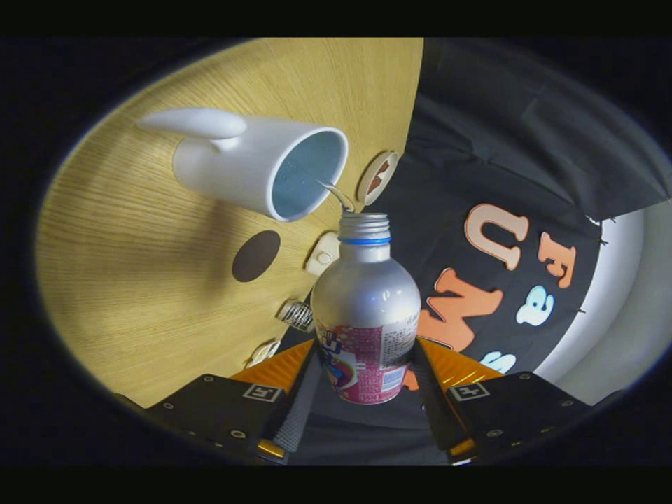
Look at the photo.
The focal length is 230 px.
If objects were handed over in order from the top of the image to the bottom, which of the bottle at pixel (365, 298) or the white cup would be handed over last?
A: the bottle
B: the white cup
A: the bottle
Which side of the white cup would I tap, left or right as seen in the image, to move it closer to the bottle at pixel (365, 298)?
A: left
B: right
A: left
